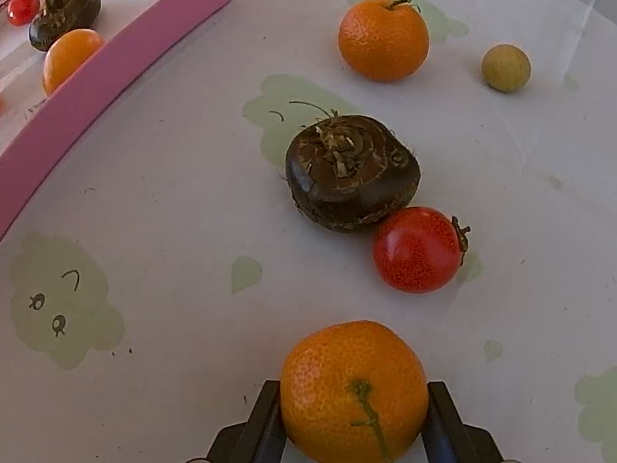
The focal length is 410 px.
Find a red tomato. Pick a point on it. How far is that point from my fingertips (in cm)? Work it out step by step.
Where the fingertips would meet: pixel (358, 395), depth ~ 12.9 cm
Red tomato: pixel (416, 249), depth ~ 12.4 cm
Ahead = object depth - fingertip depth = 12.4 - 12.9 = -0.5 cm
Right of the fingertips ~ 1.8 cm
Down from the fingertips ~ -4.7 cm
Total distance = sqrt(ahead**2 + right**2 + down**2) = sqrt((-0.5)**2 + 1.8**2 + (-4.7)**2) = 5.1 cm
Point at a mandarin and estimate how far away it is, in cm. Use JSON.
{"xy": [354, 395], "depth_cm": 9.5}
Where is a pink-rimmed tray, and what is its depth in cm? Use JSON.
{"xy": [49, 165], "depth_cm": 13.7}
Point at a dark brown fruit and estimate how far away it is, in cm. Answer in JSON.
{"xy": [353, 175], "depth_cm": 12.7}
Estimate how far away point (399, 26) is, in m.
0.144
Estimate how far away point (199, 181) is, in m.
0.146
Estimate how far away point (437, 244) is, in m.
0.123
